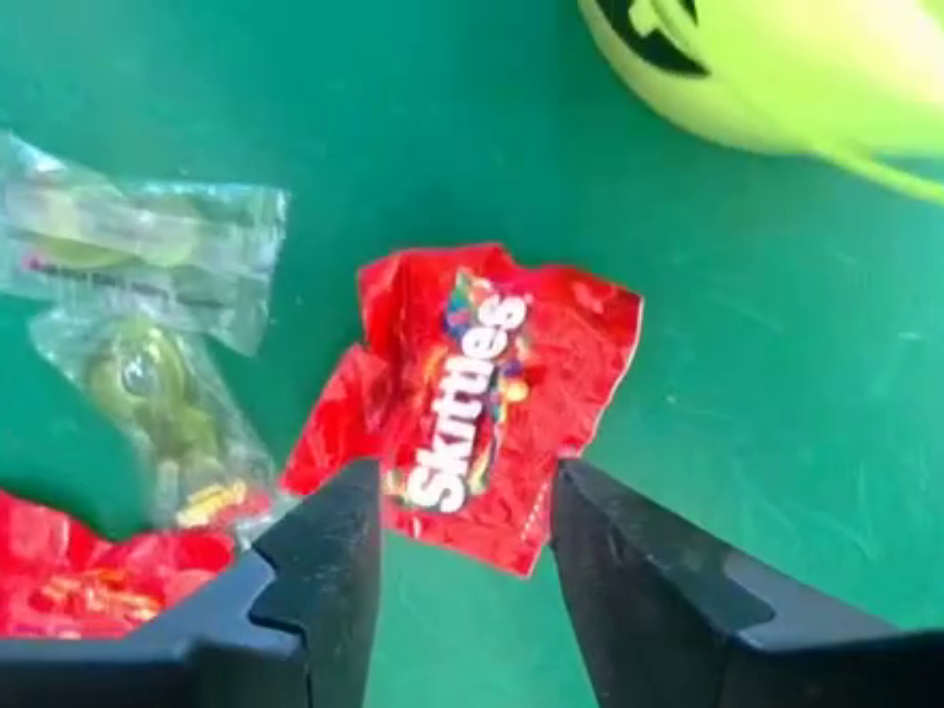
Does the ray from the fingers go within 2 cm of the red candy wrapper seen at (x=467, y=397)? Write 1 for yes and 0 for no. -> 1
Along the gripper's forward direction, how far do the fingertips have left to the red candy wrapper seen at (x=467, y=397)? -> 0.061 m
